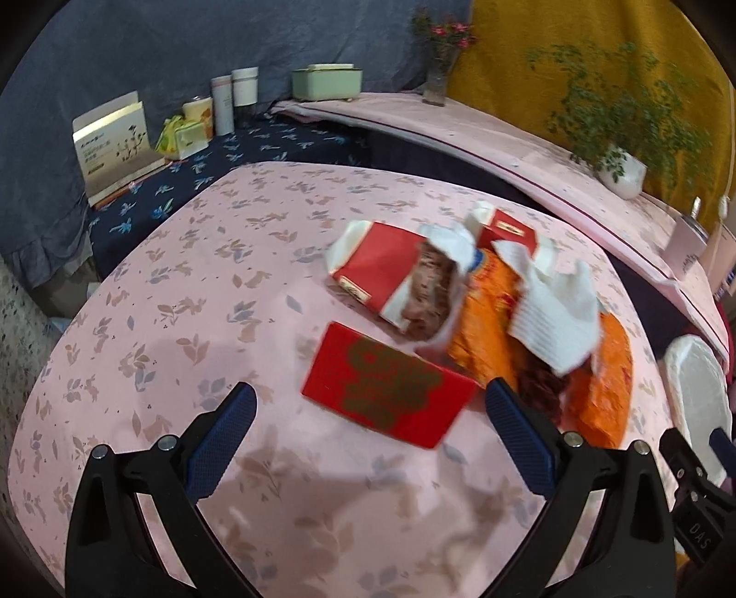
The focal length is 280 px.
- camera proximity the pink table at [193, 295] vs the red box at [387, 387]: The red box.
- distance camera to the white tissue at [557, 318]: 152 mm.
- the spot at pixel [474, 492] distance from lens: 132 mm.
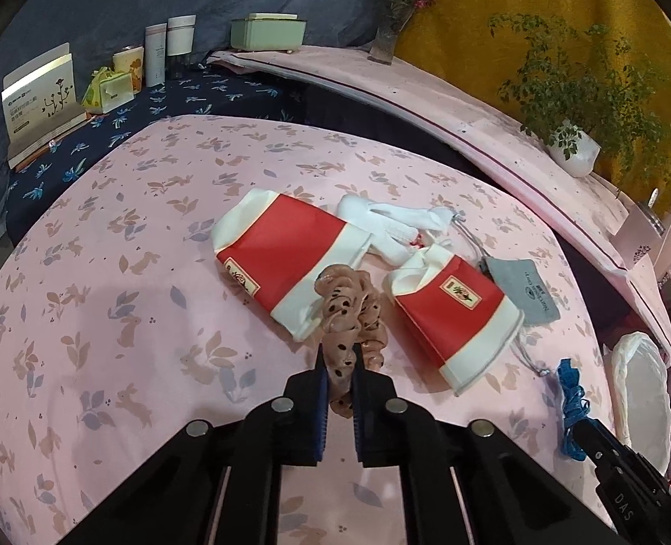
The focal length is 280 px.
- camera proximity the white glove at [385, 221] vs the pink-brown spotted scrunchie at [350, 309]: The pink-brown spotted scrunchie.
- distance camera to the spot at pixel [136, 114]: 383 mm.
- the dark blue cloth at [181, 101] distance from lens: 438 mm.
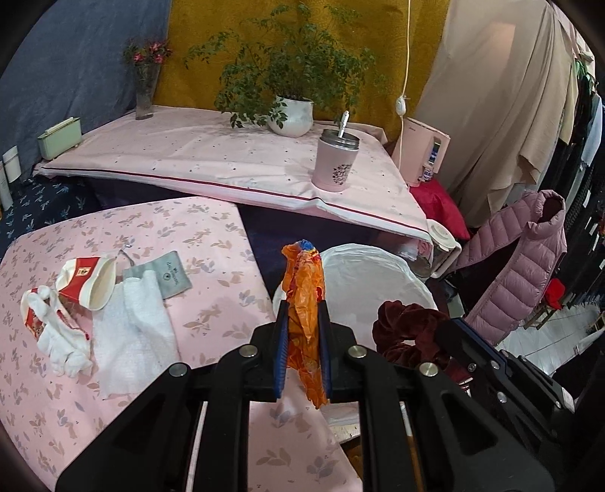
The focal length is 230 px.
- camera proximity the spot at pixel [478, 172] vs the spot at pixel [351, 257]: The spot at pixel [351, 257].
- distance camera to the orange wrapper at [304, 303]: 107 mm.
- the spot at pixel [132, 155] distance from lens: 458 mm.
